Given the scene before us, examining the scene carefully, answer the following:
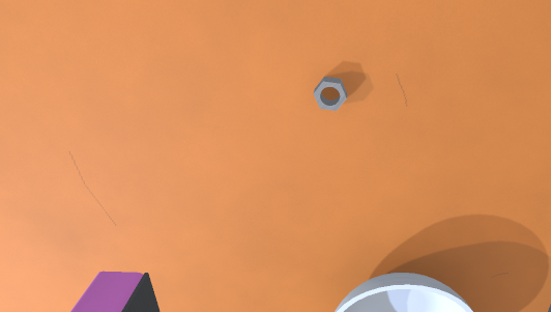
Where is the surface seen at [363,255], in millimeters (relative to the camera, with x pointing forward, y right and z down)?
(234, 50, 56)

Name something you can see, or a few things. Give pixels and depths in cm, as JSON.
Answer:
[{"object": "nut", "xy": [330, 103], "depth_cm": 18.9}]

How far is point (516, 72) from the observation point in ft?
0.56

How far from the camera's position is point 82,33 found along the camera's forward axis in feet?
0.65

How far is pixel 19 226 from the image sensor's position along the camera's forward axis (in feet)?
0.86

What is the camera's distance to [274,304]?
264 mm

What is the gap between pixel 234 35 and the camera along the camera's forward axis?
186 mm

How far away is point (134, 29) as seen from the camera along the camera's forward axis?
192 millimetres

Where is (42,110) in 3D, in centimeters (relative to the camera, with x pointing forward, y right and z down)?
(22.1, -10.8, -2.2)

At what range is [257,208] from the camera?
0.23 metres

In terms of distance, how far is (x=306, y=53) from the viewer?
0.602ft
